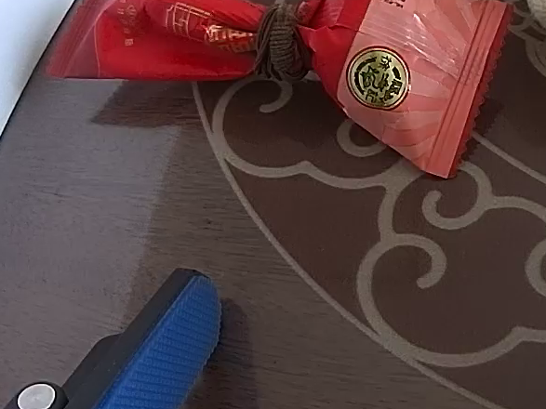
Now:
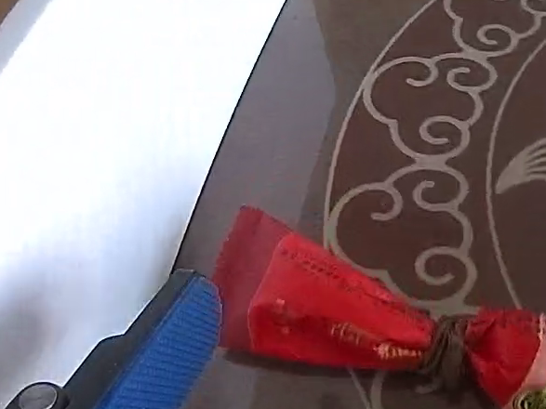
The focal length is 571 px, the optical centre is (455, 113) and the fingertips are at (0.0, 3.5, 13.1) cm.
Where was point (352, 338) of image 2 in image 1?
[183, 21]
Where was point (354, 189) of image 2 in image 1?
out of view
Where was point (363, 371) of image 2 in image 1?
[205, 85]
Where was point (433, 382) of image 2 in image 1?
[280, 94]
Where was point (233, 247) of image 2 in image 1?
out of view
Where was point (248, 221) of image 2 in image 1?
out of view
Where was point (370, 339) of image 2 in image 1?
[198, 17]
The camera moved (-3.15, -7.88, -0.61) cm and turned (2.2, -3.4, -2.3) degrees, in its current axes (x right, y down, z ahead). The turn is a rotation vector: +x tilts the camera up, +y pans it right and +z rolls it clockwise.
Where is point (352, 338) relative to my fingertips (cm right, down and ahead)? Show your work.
Match in image 1: (183, 21)
Lens distortion: too large to triangulate
Estimated depth ≈ 14.6 cm
Right of the camera ≈ -2.8 cm
Down from the camera ≈ 6.2 cm
From the fingertips = (right, down, depth) - fingertips = (-2.8, 6.2, 14.6) - (0.0, 3.5, 13.1) = (-2.8, 2.7, 1.5) cm
Between the fingers? no
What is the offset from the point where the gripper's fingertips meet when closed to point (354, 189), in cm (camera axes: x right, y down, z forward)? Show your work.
Match in image 1: out of view, so can't triangulate
Estimated depth ≈ 19.8 cm
Right of the camera = (x - centre x) × depth / focal length = (354 - 455) × 19.8 / 571 = -3.5 cm
Down from the camera = (y - centre y) × depth / focal length = (189 - 113) × 19.8 / 571 = 2.6 cm
From the fingertips = (right, down, depth) - fingertips = (-3.5, 2.6, 19.8) - (0.0, 3.5, 13.1) = (-3.5, -0.9, 6.7) cm
Between the fingers? no
